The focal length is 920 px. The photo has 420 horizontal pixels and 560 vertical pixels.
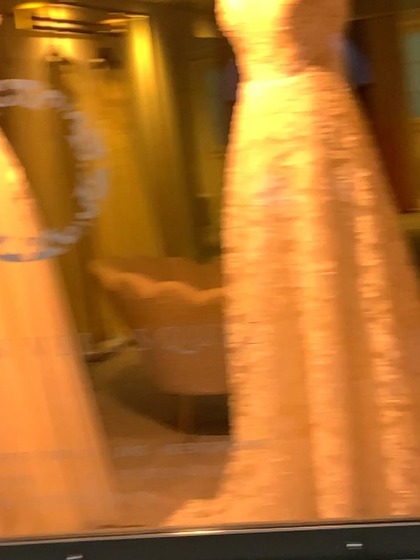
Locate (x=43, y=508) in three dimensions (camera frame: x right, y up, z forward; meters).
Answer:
(-0.43, -0.58, 2.35)

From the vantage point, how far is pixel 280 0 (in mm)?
2258

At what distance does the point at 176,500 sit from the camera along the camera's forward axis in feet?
8.62

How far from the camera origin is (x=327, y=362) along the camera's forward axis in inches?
92.9

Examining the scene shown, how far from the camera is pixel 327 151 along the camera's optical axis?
2.29 meters

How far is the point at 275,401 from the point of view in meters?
2.42

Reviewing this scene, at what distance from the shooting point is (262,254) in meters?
2.40

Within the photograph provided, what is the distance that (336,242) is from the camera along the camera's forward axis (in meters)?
2.32

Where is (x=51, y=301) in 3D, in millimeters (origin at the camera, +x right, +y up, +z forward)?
(-455, -64, 2629)

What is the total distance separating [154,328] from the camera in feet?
11.6

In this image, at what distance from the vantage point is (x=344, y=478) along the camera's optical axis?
93.5 inches

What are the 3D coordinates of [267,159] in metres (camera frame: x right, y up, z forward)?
(0.15, 0.31, 2.37)
